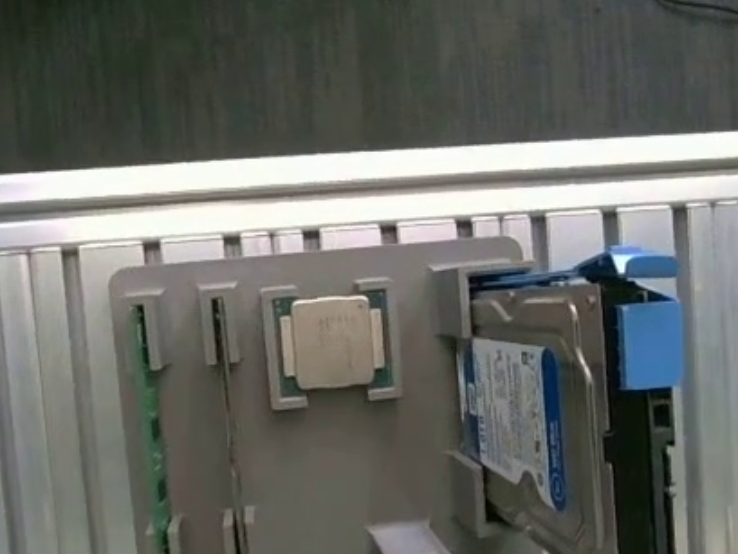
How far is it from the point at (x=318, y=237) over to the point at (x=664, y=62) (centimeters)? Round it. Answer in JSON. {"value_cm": 119}
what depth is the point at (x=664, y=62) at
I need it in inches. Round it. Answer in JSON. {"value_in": 53}
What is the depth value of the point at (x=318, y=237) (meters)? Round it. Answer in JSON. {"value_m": 0.37}
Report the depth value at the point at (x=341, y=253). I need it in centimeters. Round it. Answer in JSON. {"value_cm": 36}
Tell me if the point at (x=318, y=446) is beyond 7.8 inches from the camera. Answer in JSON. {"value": true}
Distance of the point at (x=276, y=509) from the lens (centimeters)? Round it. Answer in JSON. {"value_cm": 34}
